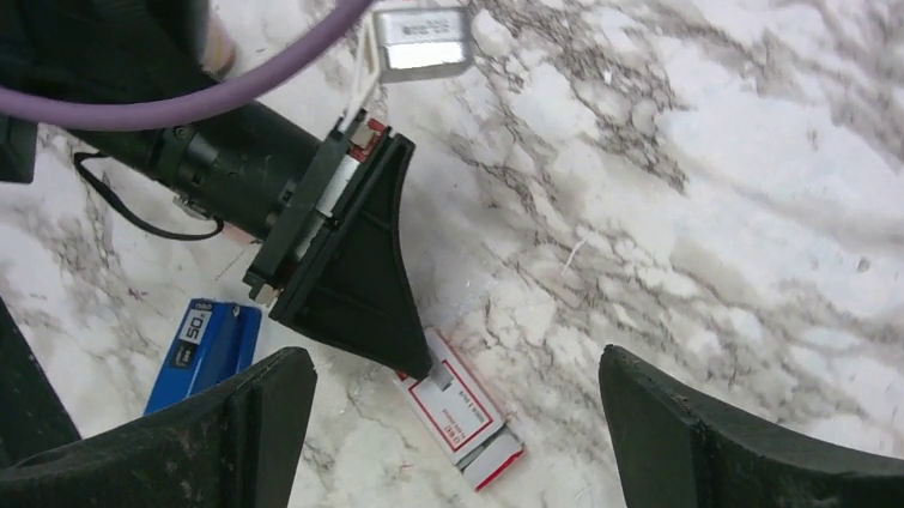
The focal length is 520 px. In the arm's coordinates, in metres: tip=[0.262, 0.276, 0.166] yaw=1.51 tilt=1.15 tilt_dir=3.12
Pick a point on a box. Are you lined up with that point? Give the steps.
Box: at (466, 413)
Going straight down, the gripper lands at: (487, 393)
Error right in the picture ≈ -0.012 m
Error up in the picture ≈ -0.011 m
Picture right, in the arm's axes = (cos(yaw), sin(yaw)) = (cos(1.51), sin(1.51)) = (0.061, 0.998)
Picture up, in the arm's axes = (-sin(yaw), cos(yaw)) = (-0.998, 0.061)
Move = error right × picture right + error up × picture up = -0.012 × (0.061, 0.998) + (-0.011) × (-0.998, 0.061) = (0.010, -0.013) m
Target = tip + move = (0.262, 0.276) + (0.010, -0.013) = (0.272, 0.263) m
Length of the move = √(0.010² + (-0.013)²) = 0.016 m
Lined up (within 0.02 m)? 0.016 < 0.02, so yes
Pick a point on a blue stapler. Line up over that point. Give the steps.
Blue stapler: at (207, 354)
Going straight down, the gripper lands at: (487, 393)
Error right in the picture ≈ -0.151 m
Error up in the picture ≈ 0.022 m
Picture right, in the arm's axes = (cos(yaw), sin(yaw)) = (cos(1.51), sin(1.51)) = (0.061, 0.998)
Picture up, in the arm's axes = (-sin(yaw), cos(yaw)) = (-0.998, 0.061)
Move = error right × picture right + error up × picture up = -0.151 × (0.061, 0.998) + 0.022 × (-0.998, 0.061) = (-0.031, -0.149) m
Target = tip + move = (0.262, 0.276) + (-0.031, -0.149) = (0.231, 0.127) m
Length of the move = √((-0.031)² + (-0.149)²) = 0.152 m
Lined up before moving (within 0.02 m)? 0.152 ≥ 0.02, so no
